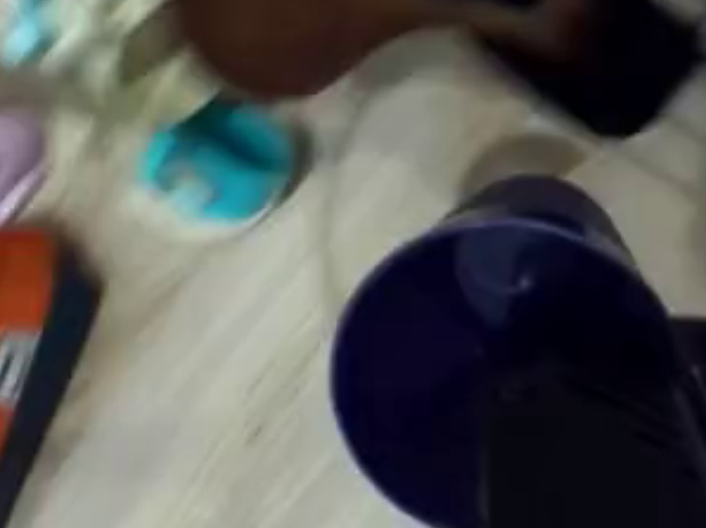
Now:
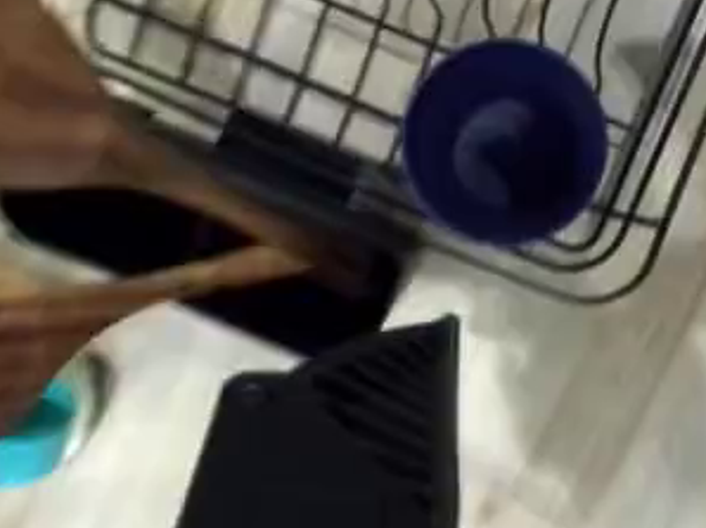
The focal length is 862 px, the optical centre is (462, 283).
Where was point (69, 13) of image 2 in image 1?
out of view
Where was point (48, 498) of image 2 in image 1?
[215, 263]
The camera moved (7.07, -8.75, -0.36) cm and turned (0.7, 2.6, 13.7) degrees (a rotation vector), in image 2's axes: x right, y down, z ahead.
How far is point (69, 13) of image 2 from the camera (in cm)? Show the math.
Match in image 1: out of view, so can't triangulate
Estimated depth ≈ 44.2 cm
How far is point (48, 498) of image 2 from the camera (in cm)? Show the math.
Match in image 1: (215, 263)
Lens distortion: small
Corrected for the turn = (215, 263) rotated by (-0.7, -2.6, -13.7) degrees = (176, 338)
Disparity in y = 338 − 498 = -160 px
Pixels from centre = 338 − 283 = 55 px
Depth = (focal length × move down − pixels from centre × move ahead) / disparity = (862 × (-8.75) − 55 × (-0.36)) / (-160) = (-7542.5 − (-19.8)) / (-160) = -7522.7 / (-160) = 47.0 cm
